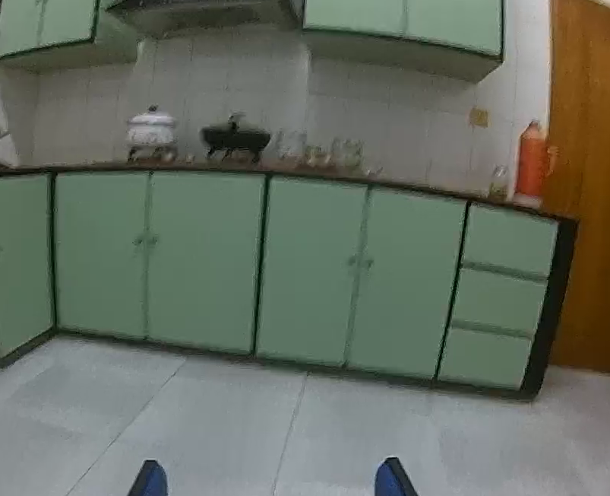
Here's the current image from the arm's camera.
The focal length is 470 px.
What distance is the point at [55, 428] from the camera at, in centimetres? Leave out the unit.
119.7
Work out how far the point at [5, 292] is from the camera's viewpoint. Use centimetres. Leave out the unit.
152.7
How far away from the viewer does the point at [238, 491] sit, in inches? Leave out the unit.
41.2
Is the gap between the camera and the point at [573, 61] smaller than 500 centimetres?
yes
